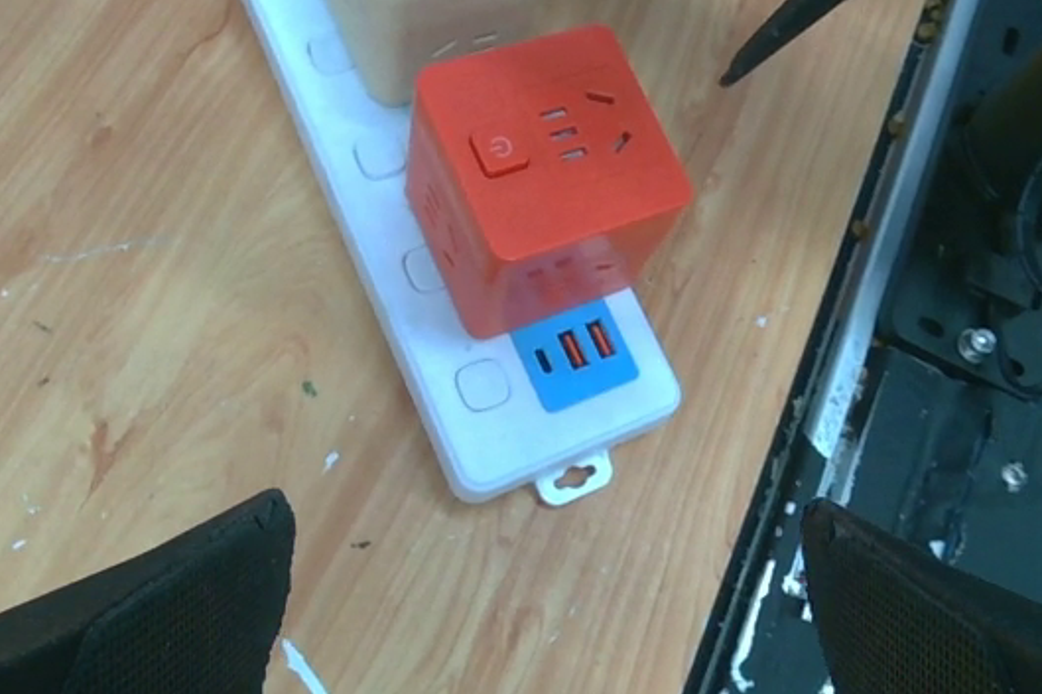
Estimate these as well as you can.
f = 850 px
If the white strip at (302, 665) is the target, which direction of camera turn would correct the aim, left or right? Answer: left
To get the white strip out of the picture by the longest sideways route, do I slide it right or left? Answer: right
